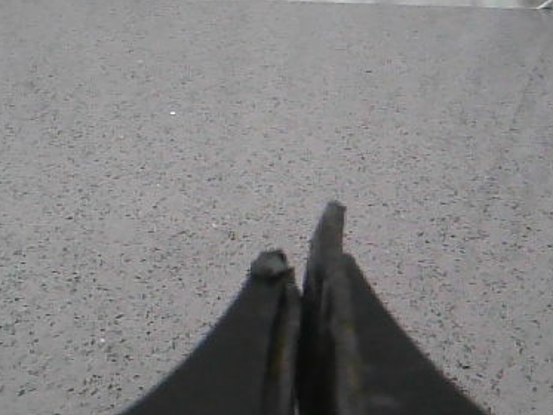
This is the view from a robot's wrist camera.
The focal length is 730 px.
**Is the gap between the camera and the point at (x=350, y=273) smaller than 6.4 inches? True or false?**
true

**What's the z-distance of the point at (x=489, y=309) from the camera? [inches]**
14.9

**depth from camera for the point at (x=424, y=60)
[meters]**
0.653

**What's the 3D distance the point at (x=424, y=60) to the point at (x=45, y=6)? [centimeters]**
38.7

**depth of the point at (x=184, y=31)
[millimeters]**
692

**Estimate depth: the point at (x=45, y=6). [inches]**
29.1

